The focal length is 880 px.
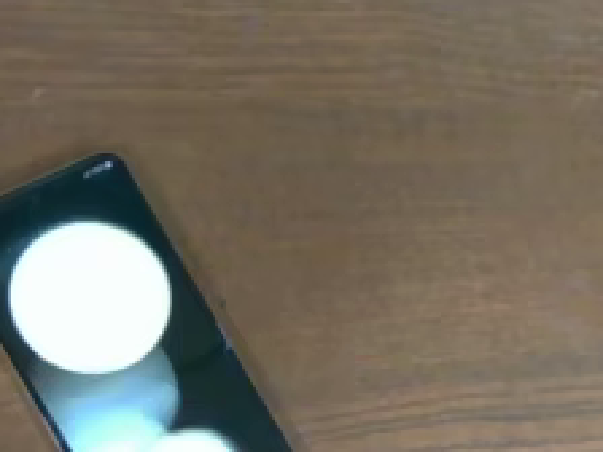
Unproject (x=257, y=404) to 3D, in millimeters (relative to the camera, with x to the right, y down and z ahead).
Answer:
(-16, 67, 324)

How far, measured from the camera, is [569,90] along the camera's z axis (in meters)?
0.423

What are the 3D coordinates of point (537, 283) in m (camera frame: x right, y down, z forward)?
(0.105, 0.026, 0.383)

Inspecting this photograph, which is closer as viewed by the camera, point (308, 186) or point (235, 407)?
point (235, 407)

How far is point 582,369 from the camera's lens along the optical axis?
376 millimetres

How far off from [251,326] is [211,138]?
3.10 inches

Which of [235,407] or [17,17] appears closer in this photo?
[235,407]

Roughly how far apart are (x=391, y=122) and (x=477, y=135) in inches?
1.65

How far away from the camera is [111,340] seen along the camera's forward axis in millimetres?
316

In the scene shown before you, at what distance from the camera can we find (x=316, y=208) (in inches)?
14.38

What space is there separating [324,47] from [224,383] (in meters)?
0.156

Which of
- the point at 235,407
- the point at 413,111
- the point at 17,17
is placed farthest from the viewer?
the point at 413,111

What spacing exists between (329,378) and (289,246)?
5.6 cm

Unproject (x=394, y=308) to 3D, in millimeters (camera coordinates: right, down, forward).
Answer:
(39, 34, 360)

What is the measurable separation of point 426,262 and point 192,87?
0.395ft

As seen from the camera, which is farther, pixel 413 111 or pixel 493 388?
pixel 413 111

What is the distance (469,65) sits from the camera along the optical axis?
0.411m

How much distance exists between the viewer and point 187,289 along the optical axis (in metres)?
0.331

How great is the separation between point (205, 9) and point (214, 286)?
120mm

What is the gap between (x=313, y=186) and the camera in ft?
1.207

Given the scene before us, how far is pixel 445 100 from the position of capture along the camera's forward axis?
0.400 metres

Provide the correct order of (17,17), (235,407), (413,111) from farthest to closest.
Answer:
(413,111) > (17,17) > (235,407)

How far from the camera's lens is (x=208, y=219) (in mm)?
350
